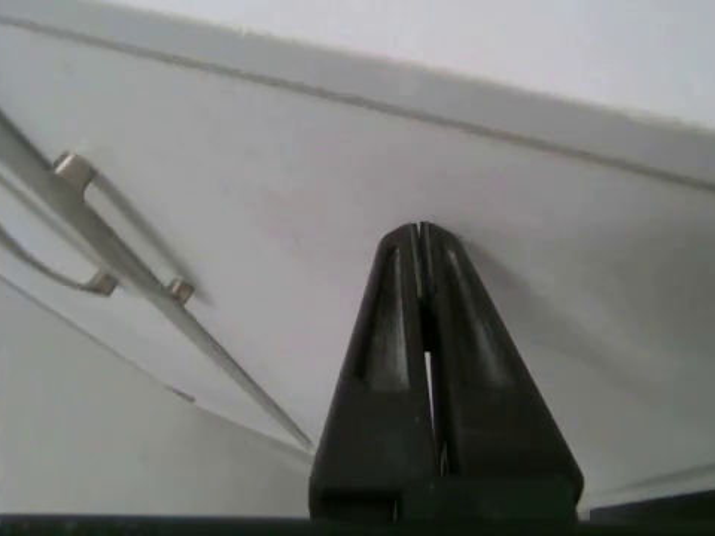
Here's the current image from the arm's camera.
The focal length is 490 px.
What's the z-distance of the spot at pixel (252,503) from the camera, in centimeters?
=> 78.3 cm.
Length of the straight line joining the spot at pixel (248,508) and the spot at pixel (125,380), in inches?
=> 13.3 in.
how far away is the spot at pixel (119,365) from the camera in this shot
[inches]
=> 36.8 in.
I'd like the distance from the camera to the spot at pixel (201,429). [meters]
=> 0.857 m.
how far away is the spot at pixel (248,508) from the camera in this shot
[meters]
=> 0.782 m.
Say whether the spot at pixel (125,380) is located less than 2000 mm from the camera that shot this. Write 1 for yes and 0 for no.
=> 1
